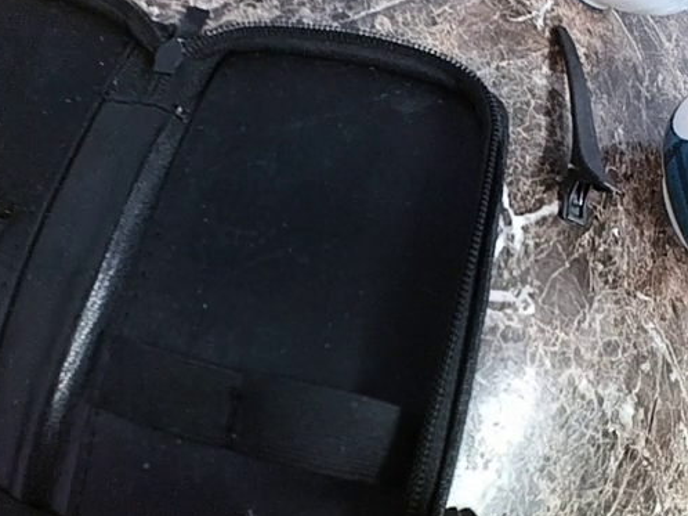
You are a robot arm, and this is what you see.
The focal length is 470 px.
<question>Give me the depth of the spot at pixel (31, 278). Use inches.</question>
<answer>4.2</answer>
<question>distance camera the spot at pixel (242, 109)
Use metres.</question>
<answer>0.134</answer>
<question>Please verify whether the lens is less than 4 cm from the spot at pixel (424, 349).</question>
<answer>no</answer>
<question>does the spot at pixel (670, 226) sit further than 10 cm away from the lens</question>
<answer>yes</answer>
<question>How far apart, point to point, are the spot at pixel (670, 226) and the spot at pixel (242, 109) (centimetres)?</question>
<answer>20.8</answer>
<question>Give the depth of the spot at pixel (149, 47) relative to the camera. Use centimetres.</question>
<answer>13.4</answer>
